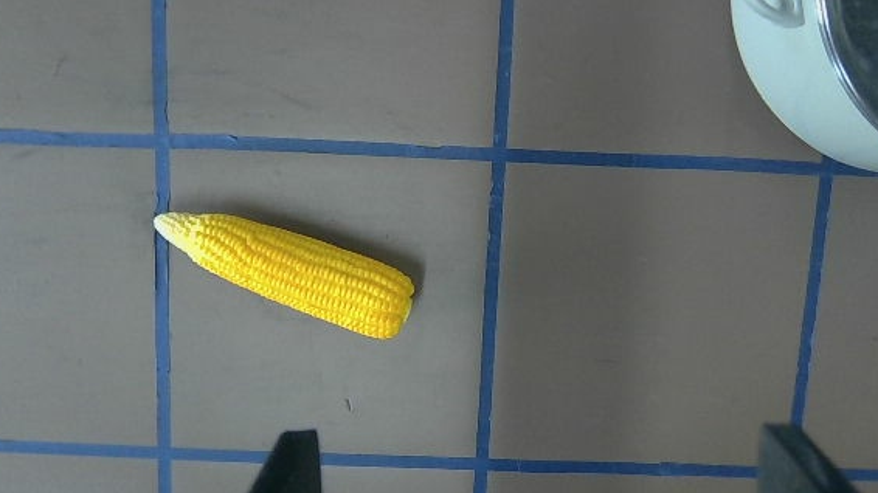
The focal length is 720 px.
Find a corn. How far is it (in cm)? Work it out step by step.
Location: (346, 289)
Edge pixels: (154, 220), (408, 311)
Size in pixels = √((408 − 154)² + (311 − 220)²) = 270 px
Real size ≈ 18.5 cm
Depth = focal length × real size ÷ size in pixels = 720 × 18.5 ÷ 270 = 49.3 cm
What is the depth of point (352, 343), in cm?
53.5
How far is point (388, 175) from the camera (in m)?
0.519
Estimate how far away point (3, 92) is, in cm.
50.4
